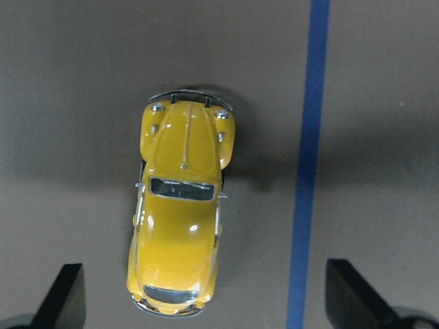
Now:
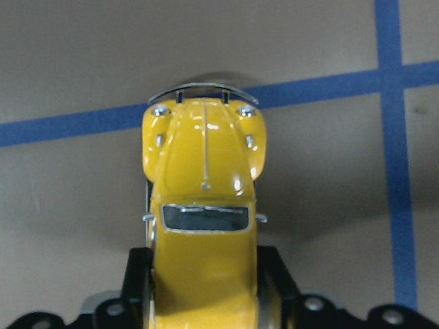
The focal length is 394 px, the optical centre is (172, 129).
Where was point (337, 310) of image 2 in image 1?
on the gripper
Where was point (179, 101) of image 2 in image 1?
moved
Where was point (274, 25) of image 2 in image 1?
out of view
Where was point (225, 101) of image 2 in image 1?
moved
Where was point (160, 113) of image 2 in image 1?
moved
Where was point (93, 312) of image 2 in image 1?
on the gripper
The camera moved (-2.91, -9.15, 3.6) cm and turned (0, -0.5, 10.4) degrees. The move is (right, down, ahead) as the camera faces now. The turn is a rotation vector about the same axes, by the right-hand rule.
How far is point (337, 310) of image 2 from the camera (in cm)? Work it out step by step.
Same point in image 1: it moves with the camera, so can't triangulate
Depth by eye ≈ 11.0 cm
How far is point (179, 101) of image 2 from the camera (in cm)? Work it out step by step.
Same point in image 1: it moved, so can't triangulate
Depth by eye ≈ 16.3 cm
